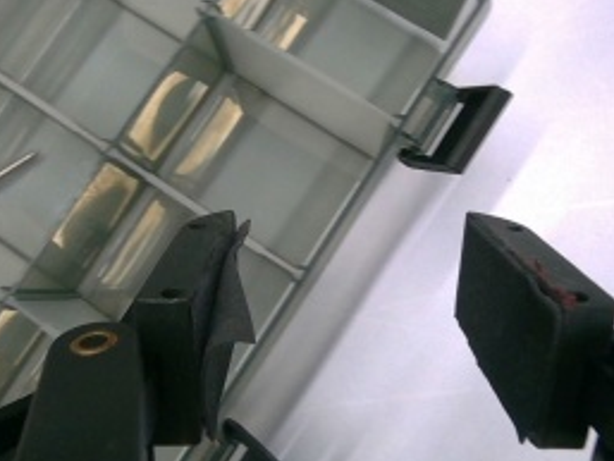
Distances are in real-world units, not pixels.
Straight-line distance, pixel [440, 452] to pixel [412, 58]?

13.5cm.

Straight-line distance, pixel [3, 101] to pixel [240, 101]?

8.6cm.

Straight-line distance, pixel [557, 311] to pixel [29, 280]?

13.2cm.

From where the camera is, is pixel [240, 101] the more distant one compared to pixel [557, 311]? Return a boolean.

True

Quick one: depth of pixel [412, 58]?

18.4cm.

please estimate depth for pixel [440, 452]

17.0cm.

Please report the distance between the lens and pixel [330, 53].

18.4cm.

